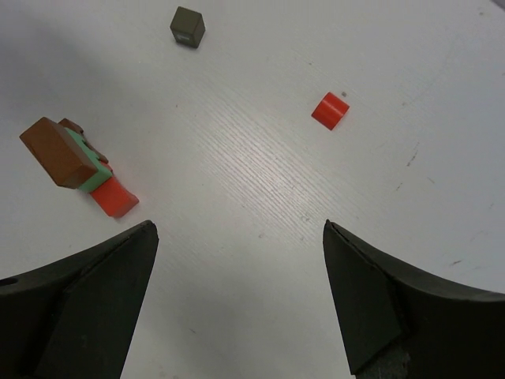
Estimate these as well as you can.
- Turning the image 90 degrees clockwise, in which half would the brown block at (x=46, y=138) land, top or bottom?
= top
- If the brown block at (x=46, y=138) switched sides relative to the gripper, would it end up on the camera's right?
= yes
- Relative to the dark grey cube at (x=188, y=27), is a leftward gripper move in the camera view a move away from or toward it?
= toward
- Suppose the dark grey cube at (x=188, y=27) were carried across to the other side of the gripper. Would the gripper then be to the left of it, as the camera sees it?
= yes
